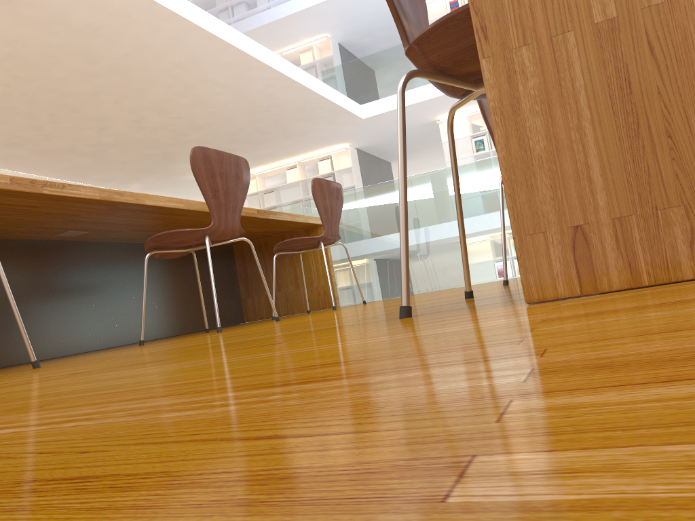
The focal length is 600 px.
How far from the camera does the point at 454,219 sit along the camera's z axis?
3.83m

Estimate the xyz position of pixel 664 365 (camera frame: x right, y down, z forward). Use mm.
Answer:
(99, 33, 187)

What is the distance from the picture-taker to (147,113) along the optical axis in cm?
802

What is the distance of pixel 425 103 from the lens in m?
9.04

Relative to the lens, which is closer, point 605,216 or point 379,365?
point 379,365

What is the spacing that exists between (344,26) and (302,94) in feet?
10.2

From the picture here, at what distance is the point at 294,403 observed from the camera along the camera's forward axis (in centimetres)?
24

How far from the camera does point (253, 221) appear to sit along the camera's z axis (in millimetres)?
3360

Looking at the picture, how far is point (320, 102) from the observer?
8448 mm

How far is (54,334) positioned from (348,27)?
9.06 metres

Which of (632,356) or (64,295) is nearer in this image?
(632,356)

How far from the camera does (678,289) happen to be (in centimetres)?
50

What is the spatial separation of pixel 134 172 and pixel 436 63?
10.2 metres

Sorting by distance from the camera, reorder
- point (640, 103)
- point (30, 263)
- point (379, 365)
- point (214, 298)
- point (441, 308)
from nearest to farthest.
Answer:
point (379, 365)
point (640, 103)
point (441, 308)
point (214, 298)
point (30, 263)

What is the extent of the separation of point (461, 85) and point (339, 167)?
10161mm

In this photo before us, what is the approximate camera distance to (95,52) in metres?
6.34

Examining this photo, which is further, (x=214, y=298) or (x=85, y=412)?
(x=214, y=298)

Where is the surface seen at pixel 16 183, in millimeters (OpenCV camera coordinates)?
(-1060, -247, 1929)

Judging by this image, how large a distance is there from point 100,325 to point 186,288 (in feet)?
2.41

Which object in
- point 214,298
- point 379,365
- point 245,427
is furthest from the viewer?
point 214,298

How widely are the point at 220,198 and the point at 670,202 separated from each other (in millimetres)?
1913

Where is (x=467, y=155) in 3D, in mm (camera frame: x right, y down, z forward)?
(1969, -1725, 9838)

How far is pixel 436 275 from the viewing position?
12.7 ft
